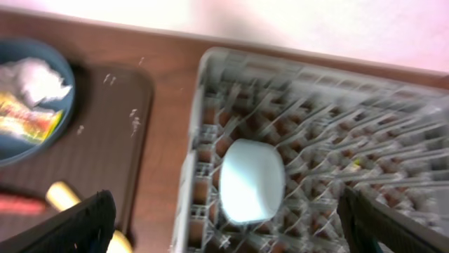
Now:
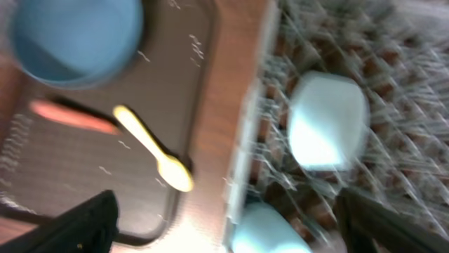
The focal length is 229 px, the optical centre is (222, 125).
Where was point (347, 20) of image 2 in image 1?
[258, 91]
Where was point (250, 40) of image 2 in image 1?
[183, 108]
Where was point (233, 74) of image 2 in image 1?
[169, 139]
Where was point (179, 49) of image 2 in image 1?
[115, 118]
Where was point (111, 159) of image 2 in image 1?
hidden
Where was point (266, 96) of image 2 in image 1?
[200, 160]
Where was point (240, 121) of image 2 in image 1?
[178, 182]
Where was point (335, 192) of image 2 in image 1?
[268, 240]
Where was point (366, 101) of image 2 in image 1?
[282, 155]
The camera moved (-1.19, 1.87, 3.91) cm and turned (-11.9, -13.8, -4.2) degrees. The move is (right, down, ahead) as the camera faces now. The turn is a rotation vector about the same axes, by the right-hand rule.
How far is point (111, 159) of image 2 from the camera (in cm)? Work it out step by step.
Match in image 1: hidden, so can't triangulate
Depth ~ 36.1 cm
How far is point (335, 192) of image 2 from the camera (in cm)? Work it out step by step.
Match in image 1: (268, 240)
Lens distortion: small
Corrected for the turn = (268, 240) rotated by (11.9, 13.8, 4.2) degrees = (316, 196)
Shift in x = 316 - 335 = -19 px
Pixels from centre = 316 - 222 = 94 px
Depth = (focal length * move right - pixels from centre * move ahead) / shift = (229 * (-1.19) - 94 * 3.91) / (-19) = (-272.51 - 367.54) / (-19) = -640.05 / (-19) = 33.7 cm
